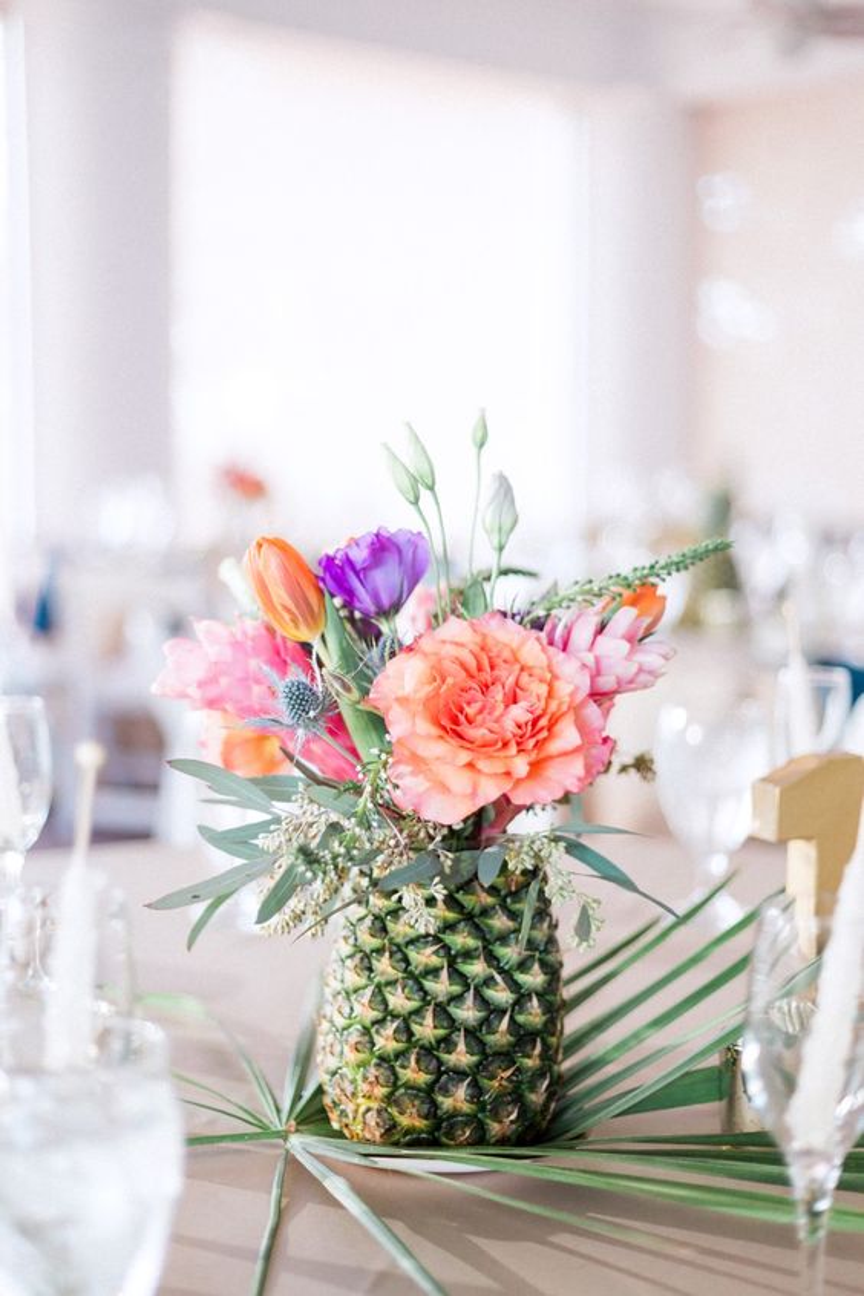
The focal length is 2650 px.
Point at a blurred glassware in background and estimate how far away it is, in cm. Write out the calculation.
Location: (710, 788)
Edge pixels: (711, 921), (713, 706)
Size in pixels = √((713 - 711)² + (921 - 706)²) = 215 px
Physical size ≈ 14.6 cm
Depth = focal length × physical size / size in pixels = 2650 × 14.6 / 215 = 180.0 cm
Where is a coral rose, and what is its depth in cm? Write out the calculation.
Location: (486, 720)
Edge pixels: (369, 705), (602, 726)
Size in pixels = √((602 - 369)² + (726 - 705)²) = 234 px
Physical size ≈ 11.3 cm
Depth = focal length × physical size / size in pixels = 2650 × 11.3 / 234 = 128.0 cm
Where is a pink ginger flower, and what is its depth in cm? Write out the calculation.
Location: (247, 690)
Edge pixels: (170, 639), (356, 772)
Size in pixels = √((356 - 170)² + (772 - 639)²) = 229 px
Physical size ≈ 11.8 cm
Depth = focal length × physical size / size in pixels = 2650 × 11.8 / 229 = 136.6 cm
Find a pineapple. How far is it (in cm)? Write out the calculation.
Location: (445, 1021)
Edge pixels: (377, 1140), (524, 877)
Size in pixels = √((524 - 377)² + (1140 - 877)²) = 301 px
Physical size ≈ 15.1 cm
Depth = focal length × physical size / size in pixels = 2650 × 15.1 / 301 = 132.9 cm
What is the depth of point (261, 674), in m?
1.367
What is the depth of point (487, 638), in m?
1.301
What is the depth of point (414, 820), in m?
1.310
